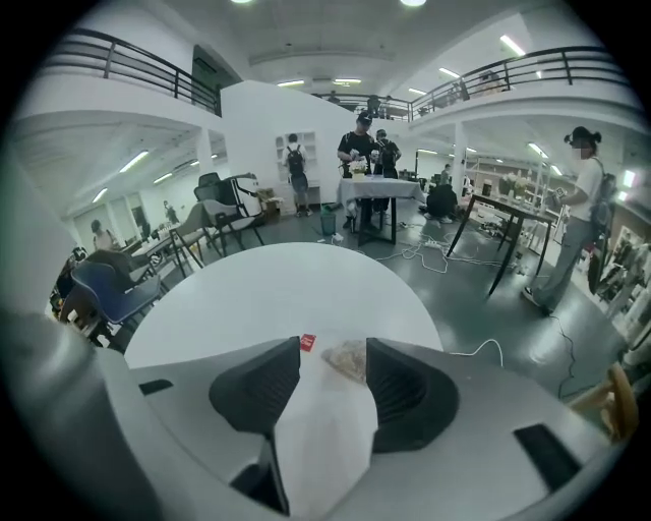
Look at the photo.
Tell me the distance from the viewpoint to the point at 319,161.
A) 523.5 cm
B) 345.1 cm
B)
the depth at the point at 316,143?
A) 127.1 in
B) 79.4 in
A)
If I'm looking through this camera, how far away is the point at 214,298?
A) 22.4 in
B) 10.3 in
B)
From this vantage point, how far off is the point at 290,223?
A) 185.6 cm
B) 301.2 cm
B)
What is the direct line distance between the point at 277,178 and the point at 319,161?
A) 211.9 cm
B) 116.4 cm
B)
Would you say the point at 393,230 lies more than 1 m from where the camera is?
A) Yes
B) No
A)
